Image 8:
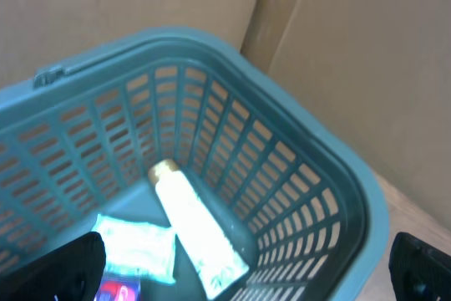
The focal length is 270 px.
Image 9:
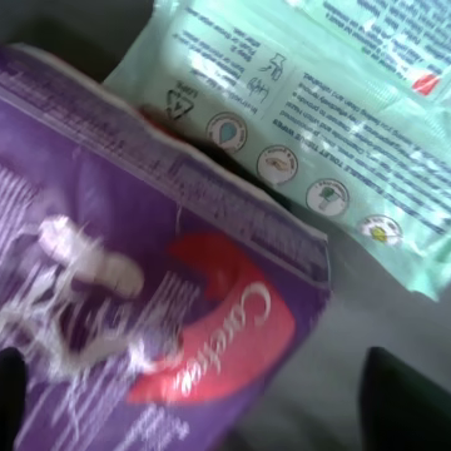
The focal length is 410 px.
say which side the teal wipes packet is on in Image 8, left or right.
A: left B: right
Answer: A
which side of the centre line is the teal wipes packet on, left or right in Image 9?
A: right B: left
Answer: A
